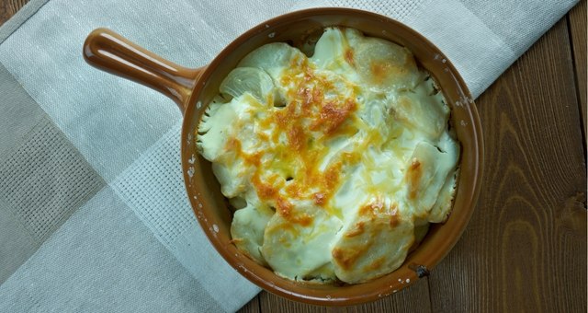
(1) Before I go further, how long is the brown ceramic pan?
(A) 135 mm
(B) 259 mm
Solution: B
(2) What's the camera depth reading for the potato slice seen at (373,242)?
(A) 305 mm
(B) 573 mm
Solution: B
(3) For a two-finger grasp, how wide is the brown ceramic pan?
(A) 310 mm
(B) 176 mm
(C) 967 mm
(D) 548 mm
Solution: B
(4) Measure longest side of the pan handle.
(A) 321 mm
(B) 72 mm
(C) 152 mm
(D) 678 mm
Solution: B
